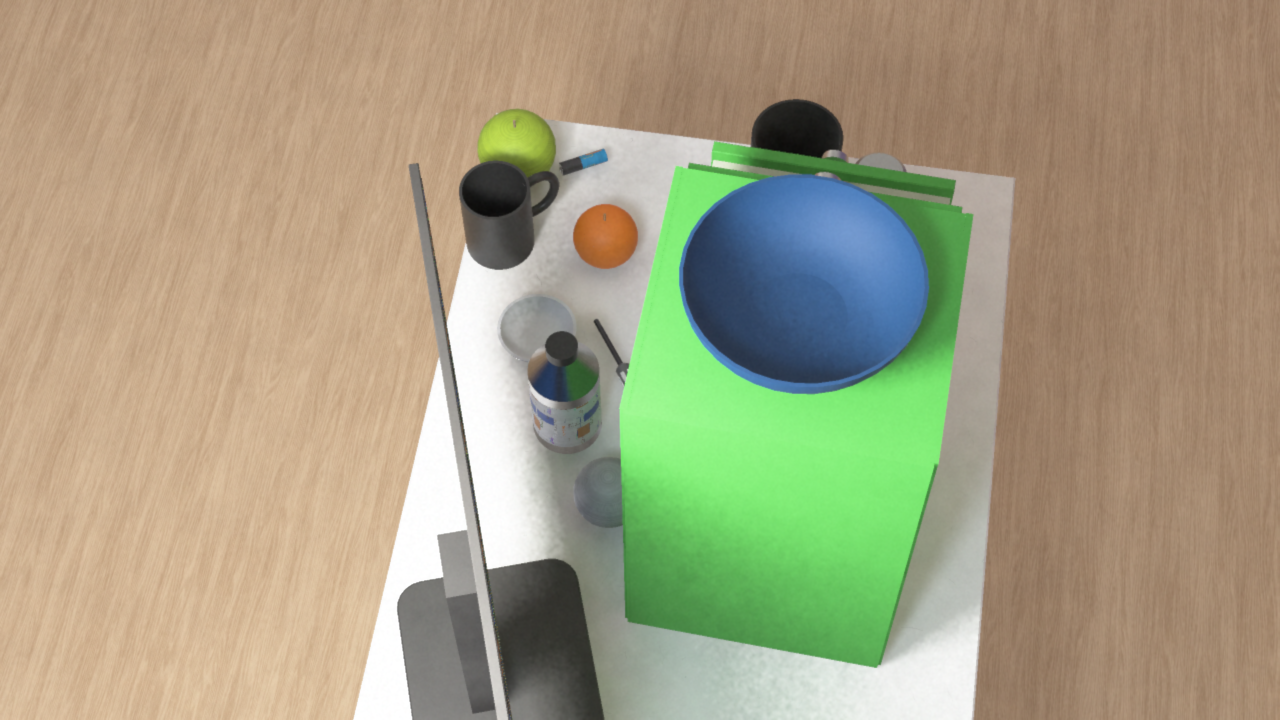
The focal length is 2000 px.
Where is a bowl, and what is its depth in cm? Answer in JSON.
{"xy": [533, 323], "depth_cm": 199.6}
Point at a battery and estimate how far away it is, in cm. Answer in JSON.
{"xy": [583, 162], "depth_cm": 208.0}
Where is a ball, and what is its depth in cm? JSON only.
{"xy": [600, 492], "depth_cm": 183.9}
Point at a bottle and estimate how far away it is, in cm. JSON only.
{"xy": [565, 394], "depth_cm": 183.2}
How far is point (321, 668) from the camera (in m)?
2.529
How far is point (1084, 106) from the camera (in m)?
2.954
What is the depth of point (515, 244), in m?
1.999
